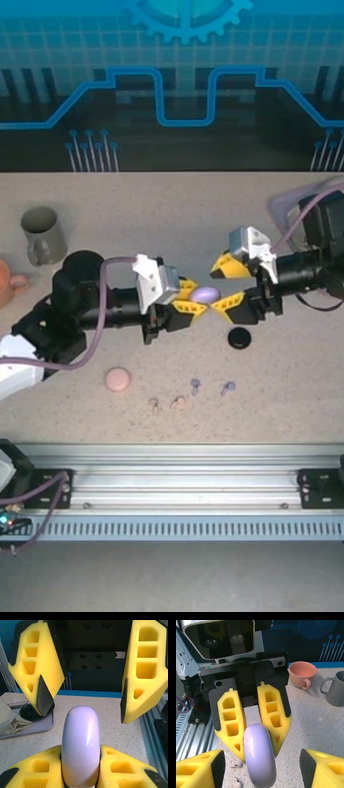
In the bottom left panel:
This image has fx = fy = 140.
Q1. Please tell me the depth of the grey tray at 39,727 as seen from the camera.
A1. About 20.2 inches

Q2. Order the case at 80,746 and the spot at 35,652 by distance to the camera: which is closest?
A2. The case at 80,746

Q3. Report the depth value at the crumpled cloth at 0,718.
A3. About 20.8 inches

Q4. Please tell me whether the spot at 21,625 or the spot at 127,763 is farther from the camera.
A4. The spot at 21,625

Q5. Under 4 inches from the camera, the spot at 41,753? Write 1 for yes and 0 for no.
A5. 1

